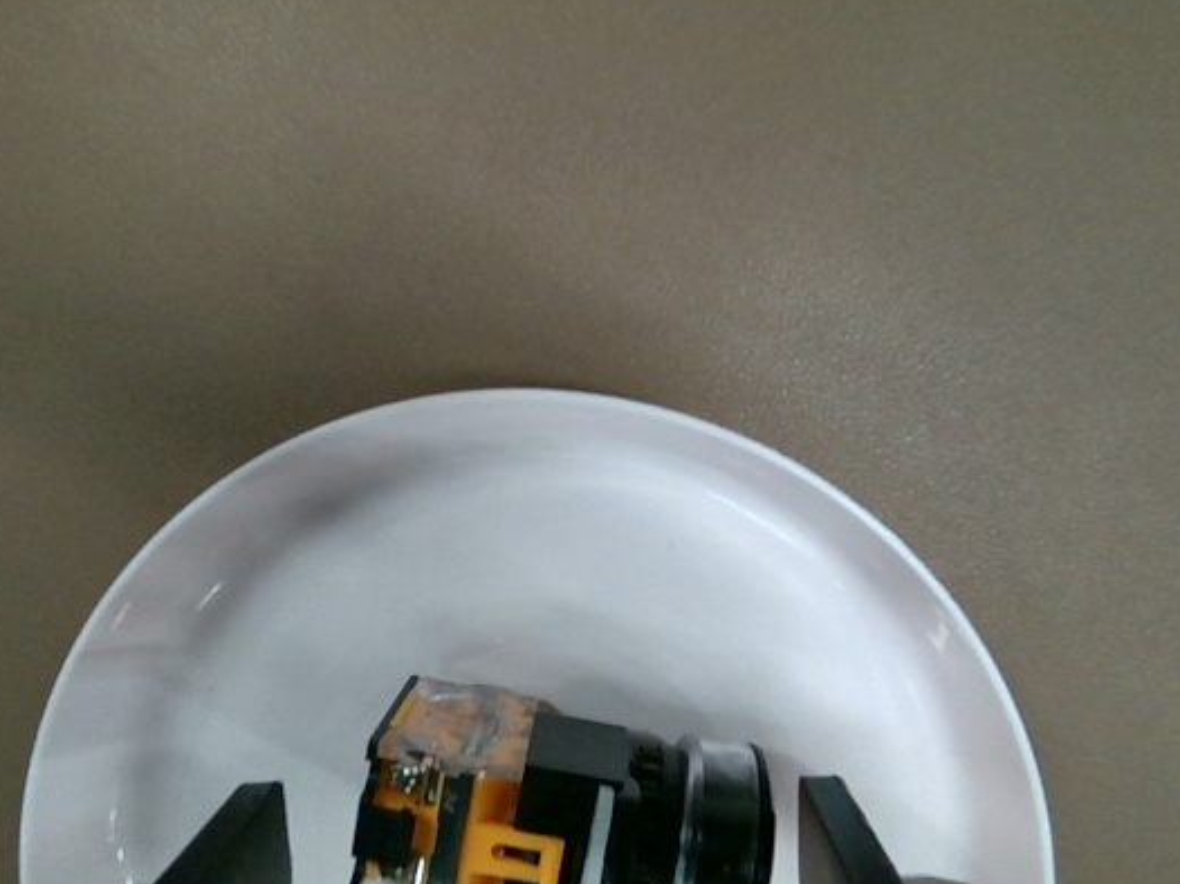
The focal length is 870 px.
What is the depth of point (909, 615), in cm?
15.2
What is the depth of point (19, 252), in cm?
16.5
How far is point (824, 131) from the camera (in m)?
0.157
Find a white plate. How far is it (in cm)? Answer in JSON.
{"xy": [602, 555], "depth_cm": 16.0}
